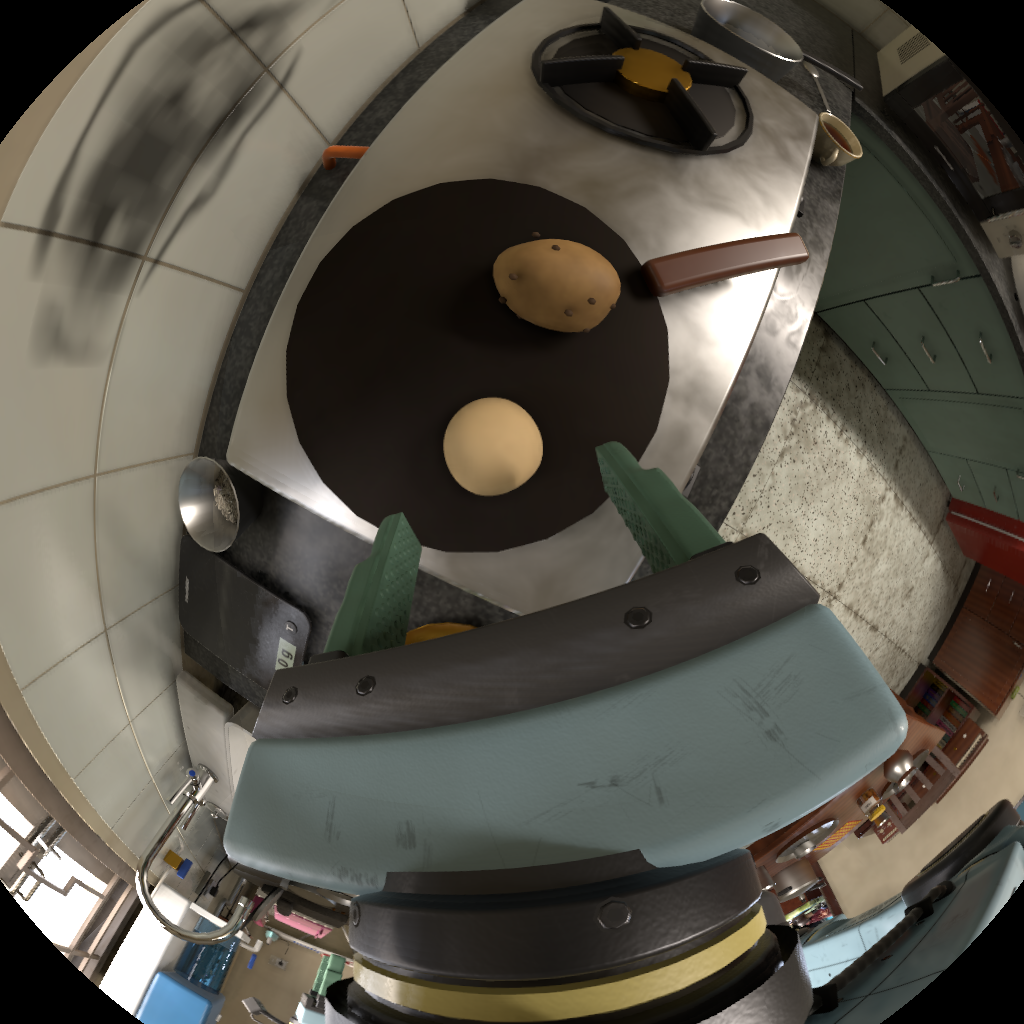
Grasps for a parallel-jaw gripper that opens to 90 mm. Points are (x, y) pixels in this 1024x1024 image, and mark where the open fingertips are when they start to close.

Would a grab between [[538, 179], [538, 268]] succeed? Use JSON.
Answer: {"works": false, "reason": "finger_hits_object"}

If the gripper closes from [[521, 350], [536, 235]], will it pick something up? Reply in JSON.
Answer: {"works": true}

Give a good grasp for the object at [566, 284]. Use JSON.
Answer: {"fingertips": [[547, 230], [570, 369]]}

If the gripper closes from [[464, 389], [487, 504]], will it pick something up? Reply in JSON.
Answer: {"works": true}

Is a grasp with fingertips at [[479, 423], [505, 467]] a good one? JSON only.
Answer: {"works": false, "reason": "too_narrow"}

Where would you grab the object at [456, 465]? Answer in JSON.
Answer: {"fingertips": [[448, 396], [539, 492]]}

